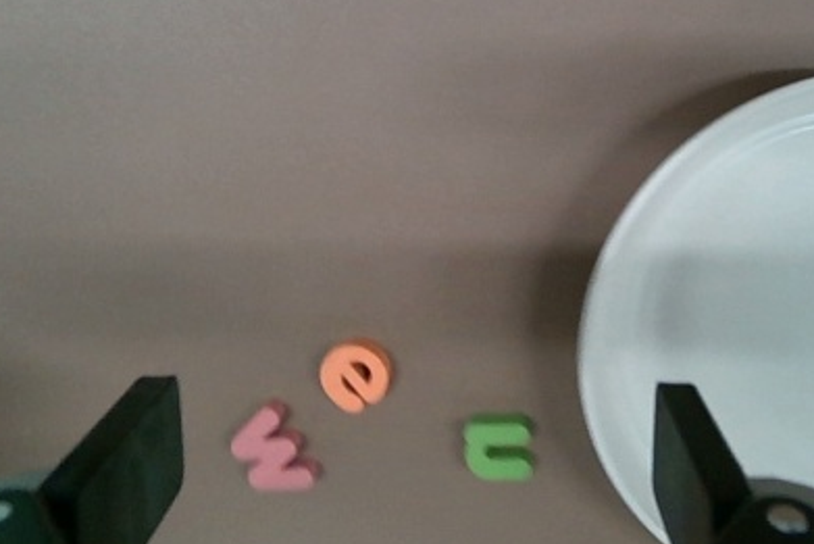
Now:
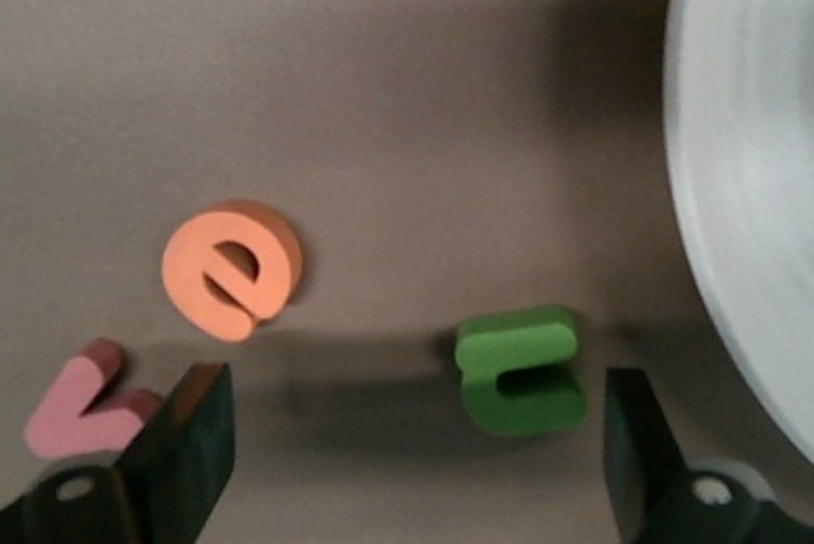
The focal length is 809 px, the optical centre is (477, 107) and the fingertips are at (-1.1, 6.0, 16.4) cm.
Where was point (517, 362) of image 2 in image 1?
[496, 442]
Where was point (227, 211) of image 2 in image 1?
[359, 345]
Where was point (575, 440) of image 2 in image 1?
[523, 486]
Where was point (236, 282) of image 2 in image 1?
[358, 382]
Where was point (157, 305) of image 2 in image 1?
[313, 387]
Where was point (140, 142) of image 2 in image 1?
[317, 302]
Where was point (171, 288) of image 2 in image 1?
[323, 380]
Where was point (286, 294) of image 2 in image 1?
[382, 392]
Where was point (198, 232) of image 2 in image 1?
[342, 354]
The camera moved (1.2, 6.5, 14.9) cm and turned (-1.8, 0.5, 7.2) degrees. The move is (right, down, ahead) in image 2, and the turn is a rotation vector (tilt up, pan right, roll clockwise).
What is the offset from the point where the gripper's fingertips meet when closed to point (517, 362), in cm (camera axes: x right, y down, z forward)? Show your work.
Match in image 1: (496, 442)
Lens distortion: too large to triangulate
Depth ≈ 15.6 cm
Right of the camera = (x − centre x) × depth ÷ focal length = (517 − 477) × 15.6 ÷ 809 = 0.8 cm
Down from the camera = (y − centre y) × depth ÷ focal length = (362 − 107) × 15.6 ÷ 809 = 4.9 cm
Offset = (right, down, depth) − fingertips = (0.8, 4.9, 15.6) − (-1.1, 6.0, 16.4) = (1.9, -1.1, -0.8) cm
Between the fingers? maybe
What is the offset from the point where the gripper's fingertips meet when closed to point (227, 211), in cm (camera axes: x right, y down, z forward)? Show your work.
Match in image 1: (359, 345)
Lens distortion: small
Corrected for the turn = (359, 345) rotated by (1.8, -0.5, -7.2) degrees = (382, 331)
Shift in x = 382 − 227 = 155 px
Pixels from centre = 382 − 477 = -95 px
Depth = (focal length × move right − pixels from centre × move ahead) ÷ shift = (809 × 1.2 − (-95) × 14.9) ÷ 155 = (970.8 − (-1415.5)) ÷ 155 = 2386.3 ÷ 155 = 15.4 cm
Right of the camera = (x − centre x) × depth ÷ focal length = (227 − 477) × 15.4 ÷ 809 = -4.8 cm
Down from the camera = (y − centre y) × depth ÷ focal length = (211 − 107) × 15.4 ÷ 809 = 2.0 cm
Offset = (right, down, depth) − fingertips = (-4.8, 2.0, 15.4) − (-1.1, 6.0, 16.4) = (-3.7, -4.0, -1.0) cm
Between the fingers? no
